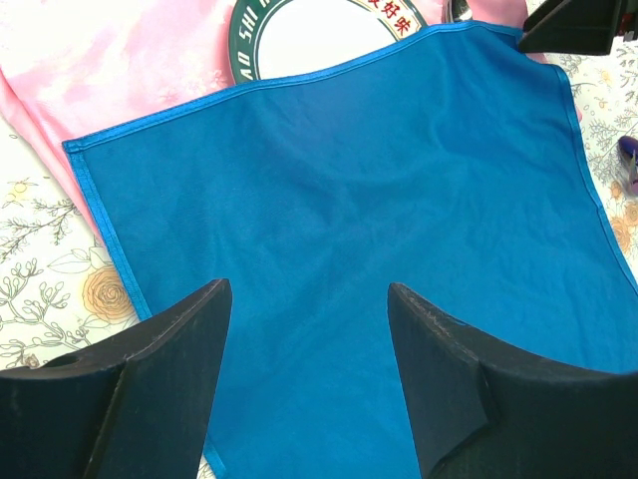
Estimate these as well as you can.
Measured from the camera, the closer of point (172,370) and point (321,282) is point (172,370).
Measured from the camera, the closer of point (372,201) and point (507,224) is point (372,201).
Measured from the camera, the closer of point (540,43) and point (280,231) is point (280,231).
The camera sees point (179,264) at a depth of 0.280 m.
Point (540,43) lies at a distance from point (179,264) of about 0.400 m.
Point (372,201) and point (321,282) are 0.083 m apart.
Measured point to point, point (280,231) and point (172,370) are 0.221 m apart.
